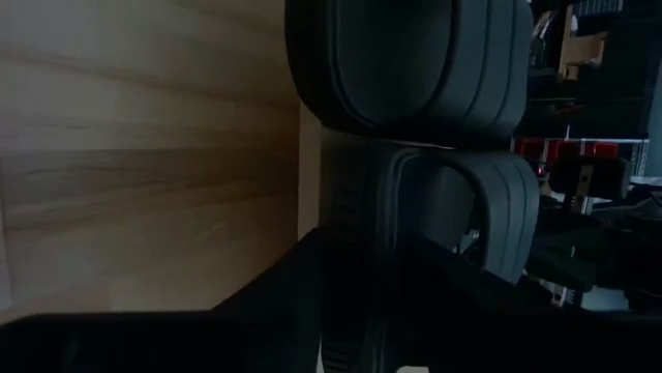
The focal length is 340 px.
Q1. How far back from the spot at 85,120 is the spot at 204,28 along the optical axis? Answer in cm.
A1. About 3.4 cm.

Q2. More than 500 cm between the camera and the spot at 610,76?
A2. No.

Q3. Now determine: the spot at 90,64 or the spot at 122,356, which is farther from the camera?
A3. The spot at 90,64.

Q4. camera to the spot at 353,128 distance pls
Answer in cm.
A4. About 9.7 cm.

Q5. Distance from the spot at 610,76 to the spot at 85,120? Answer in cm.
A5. About 427.8 cm.

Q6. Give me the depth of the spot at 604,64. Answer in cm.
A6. About 321.6 cm.

